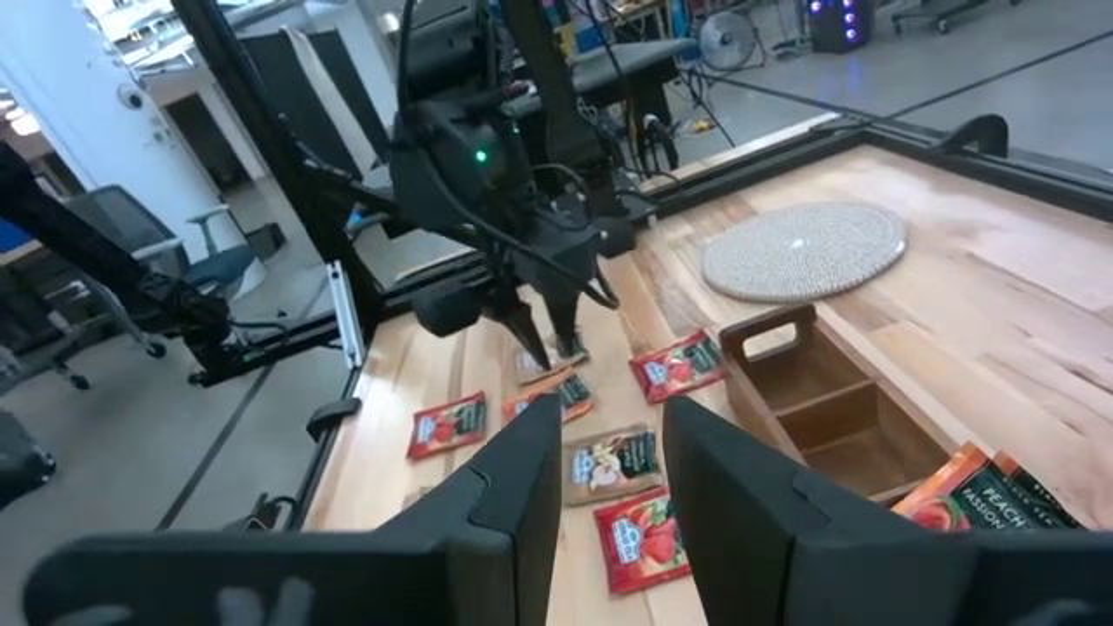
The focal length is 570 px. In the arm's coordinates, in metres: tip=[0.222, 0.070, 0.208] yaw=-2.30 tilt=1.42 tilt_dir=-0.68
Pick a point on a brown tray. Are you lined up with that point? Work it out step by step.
Brown tray: at (818, 402)
Where the gripper would land if lowered vertically: below the picture
Error right in the picture ≈ 0.095 m
Error up in the picture ≈ 0.186 m
Picture right, in the arm's axes = (cos(yaw), sin(yaw)) = (cos(-2.30), sin(-2.30)) = (-0.666, -0.746)
Picture up, in the arm's axes = (-sin(yaw), cos(yaw)) = (0.746, -0.666)
Move = error right × picture right + error up × picture up = 0.095 × (-0.666, -0.746) + 0.186 × (0.746, -0.666) = (0.075, -0.195) m
Target = tip + move = (0.222, 0.070) + (0.075, -0.195) = (0.297, -0.125) m
Length of the move = √(0.075² + (-0.195)²) = 0.209 m
Lined up (within 0.02 m)? 0.209 ≥ 0.02, so no
